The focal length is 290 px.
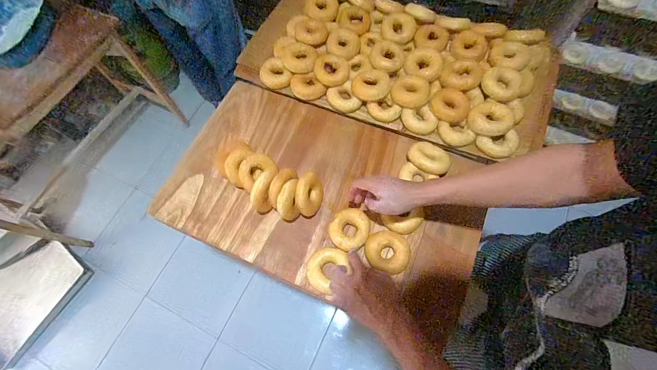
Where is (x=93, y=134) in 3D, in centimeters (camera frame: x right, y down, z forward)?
(-129.3, -27.9, 162.0)

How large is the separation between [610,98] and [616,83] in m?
0.058

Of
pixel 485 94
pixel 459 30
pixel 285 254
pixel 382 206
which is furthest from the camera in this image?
pixel 459 30

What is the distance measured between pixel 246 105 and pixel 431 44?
517 millimetres

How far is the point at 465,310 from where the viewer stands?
0.536 meters

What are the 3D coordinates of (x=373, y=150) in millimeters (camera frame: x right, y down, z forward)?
(112, -86, 731)

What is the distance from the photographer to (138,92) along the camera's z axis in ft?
5.347

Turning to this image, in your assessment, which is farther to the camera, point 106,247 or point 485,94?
point 106,247

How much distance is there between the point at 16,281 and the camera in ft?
4.656

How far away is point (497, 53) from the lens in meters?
0.762

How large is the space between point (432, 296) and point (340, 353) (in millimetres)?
860

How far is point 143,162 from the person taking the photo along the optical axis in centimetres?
180.5

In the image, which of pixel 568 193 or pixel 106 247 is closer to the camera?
pixel 568 193

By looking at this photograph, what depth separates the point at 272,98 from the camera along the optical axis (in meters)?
0.795

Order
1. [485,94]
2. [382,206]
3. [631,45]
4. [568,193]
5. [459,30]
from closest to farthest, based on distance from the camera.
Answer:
[568,193] < [382,206] < [485,94] < [459,30] < [631,45]

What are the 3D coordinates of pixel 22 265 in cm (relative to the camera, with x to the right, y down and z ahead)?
(-149.7, 39.2, 143.8)

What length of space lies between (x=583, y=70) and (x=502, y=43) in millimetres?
500

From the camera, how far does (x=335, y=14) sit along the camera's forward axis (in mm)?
813

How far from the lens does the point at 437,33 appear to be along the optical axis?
0.788 meters

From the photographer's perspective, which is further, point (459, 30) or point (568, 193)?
point (459, 30)

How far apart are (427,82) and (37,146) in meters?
1.880

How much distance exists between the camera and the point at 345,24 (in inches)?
31.70

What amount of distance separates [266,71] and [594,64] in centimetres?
110.1
